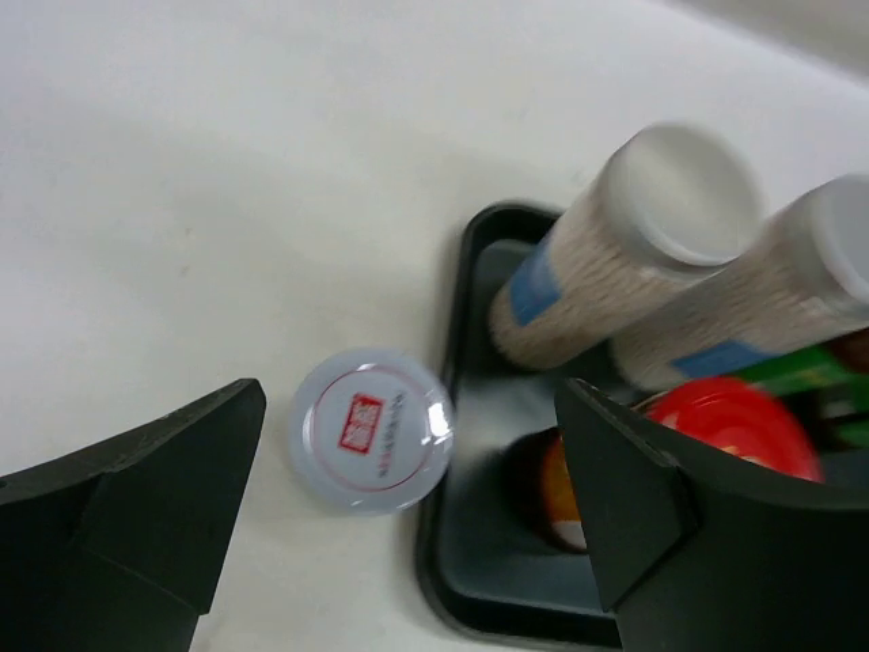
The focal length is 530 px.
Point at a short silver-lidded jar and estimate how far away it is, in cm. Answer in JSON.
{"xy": [370, 428], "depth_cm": 19.1}
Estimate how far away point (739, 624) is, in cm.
6.7
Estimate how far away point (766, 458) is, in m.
0.174
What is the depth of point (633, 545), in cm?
9.5
